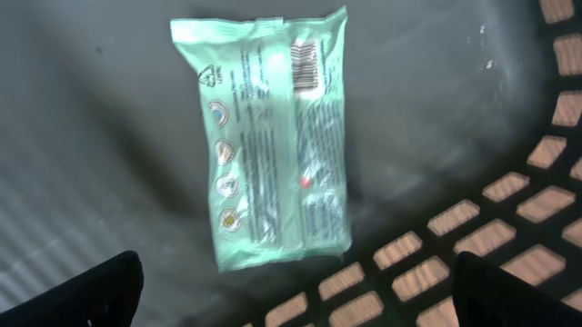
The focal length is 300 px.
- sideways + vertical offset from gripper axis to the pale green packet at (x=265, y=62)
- left 0.012 meters, up 0.054 meters
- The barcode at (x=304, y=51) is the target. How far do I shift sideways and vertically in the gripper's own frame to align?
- right 0.007 meters, up 0.058 meters
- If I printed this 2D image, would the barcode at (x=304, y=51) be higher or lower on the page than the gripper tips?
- higher
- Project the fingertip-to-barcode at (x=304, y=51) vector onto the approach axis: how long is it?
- about 0.082 meters
